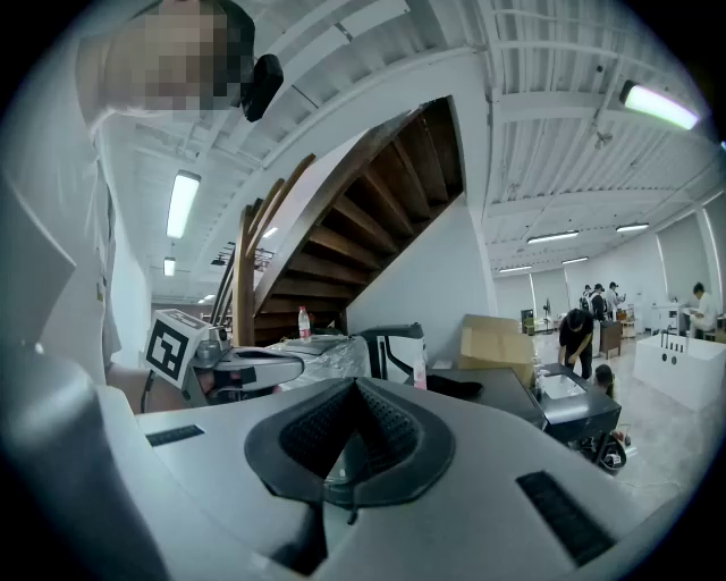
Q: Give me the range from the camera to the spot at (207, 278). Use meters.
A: 3.235 m.
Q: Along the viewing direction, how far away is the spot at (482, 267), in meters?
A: 1.608 m.
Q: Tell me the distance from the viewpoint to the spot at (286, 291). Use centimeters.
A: 140.5 cm.
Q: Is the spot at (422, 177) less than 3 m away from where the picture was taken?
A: Yes.
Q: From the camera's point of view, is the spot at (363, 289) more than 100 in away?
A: No.
